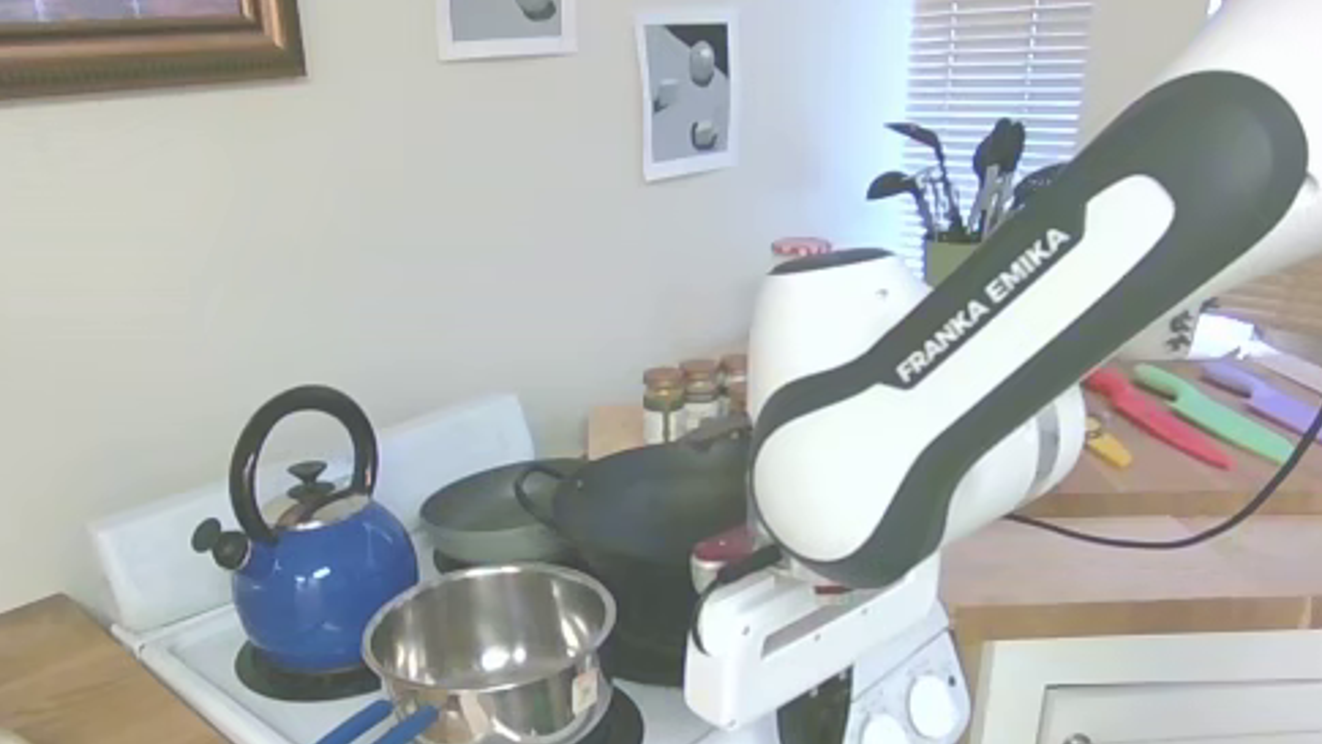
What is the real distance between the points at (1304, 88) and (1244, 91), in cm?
1.7
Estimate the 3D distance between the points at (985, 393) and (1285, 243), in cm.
10.4
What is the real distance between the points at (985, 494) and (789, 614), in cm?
16.1
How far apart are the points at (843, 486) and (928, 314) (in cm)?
7.8
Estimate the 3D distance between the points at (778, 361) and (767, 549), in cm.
10.9
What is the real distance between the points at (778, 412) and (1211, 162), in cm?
18.8
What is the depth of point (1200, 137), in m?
0.344
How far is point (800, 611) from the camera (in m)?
0.612
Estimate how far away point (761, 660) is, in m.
0.602
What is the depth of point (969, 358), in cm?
40.9
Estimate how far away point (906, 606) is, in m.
0.679
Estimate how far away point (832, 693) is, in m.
0.667
